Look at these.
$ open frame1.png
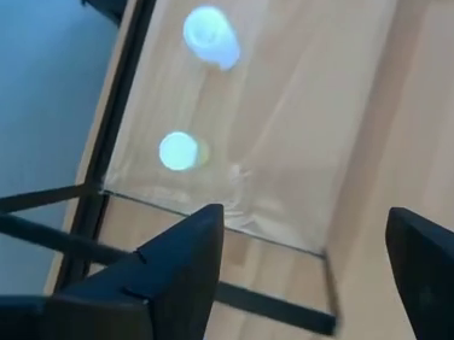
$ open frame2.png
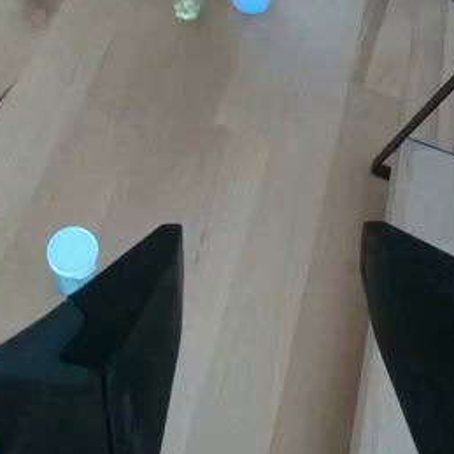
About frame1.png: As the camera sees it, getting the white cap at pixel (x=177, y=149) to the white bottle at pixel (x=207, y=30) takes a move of 2.0 centimeters right, 8.3 centimeters up and 0.2 centimeters forward.
